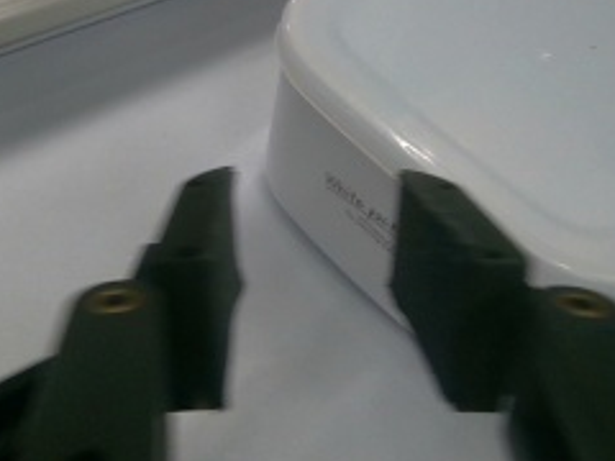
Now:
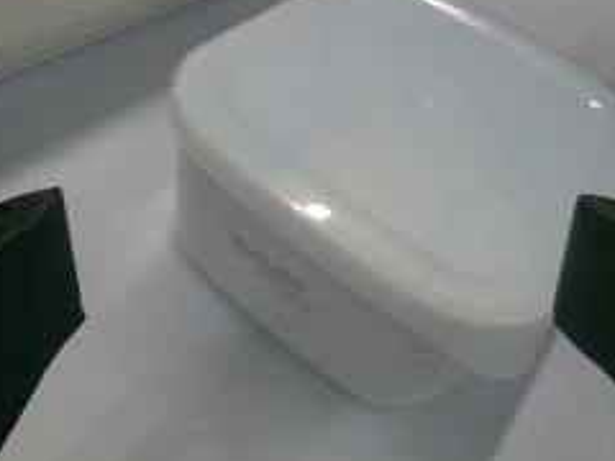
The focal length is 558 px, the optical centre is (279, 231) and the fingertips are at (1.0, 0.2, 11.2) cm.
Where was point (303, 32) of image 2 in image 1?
out of view
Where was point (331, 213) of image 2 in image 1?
[439, 154]
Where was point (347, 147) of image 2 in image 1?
[457, 92]
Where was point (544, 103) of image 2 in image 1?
out of view
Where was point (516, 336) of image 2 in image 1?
out of view
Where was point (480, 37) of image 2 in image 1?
out of view
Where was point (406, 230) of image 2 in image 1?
[515, 179]
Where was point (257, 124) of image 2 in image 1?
[366, 61]
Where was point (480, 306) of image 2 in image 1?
[589, 260]
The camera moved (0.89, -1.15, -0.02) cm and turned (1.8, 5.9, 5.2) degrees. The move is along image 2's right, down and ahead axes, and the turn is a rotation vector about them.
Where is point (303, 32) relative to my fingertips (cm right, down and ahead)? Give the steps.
In image 1: out of view, so can't triangulate
Depth: about 16.1 cm
Right of the camera = (x - centre x) * depth / focal length = (303 - 279) * 16.1 / 558 = 0.7 cm
Down from the camera = (y - centre y) * depth / focal length = (32 - 231) * 16.1 / 558 = -5.7 cm
From the fingertips = (right, down, depth) - fingertips = (0.7, -5.7, 16.1) - (1.0, 0.2, 11.2) = (-0.3, -5.9, 4.9) cm
Would the fingertips close on that exact spot? no
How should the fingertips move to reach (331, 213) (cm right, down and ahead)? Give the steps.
In image 1: (439, 154)
Lens distortion: small
Without the rotation = (439, 154) rotated by (-1.8, -5.9, -5.2) degrees = (371, 162)
Shift in y = 162 - 213 = -51 px
Pixels from centre = 162 - 231 = -69 px
Depth = (focal length * move down - pixels from centre * move ahead) / shift = (558 * (-1.15) - (-69) * (-0.02)) / (-51) = (-641.7 - 1.38) / (-51) = -643.08 / (-51) = 12.6 cm
Right of the camera = (x - centre x) * depth / focal length = (331 - 279) * 12.6 / 558 = 1.2 cm
Down from the camera = (y - centre y) * depth / focal length = (213 - 231) * 12.6 / 558 = -0.4 cm
From the fingertips = (right, down, depth) - fingertips = (1.2, -0.4, 12.6) - (1.0, 0.2, 11.2) = (0.2, -0.6, 1.4) cm
Would the fingertips close on that exact spot? no
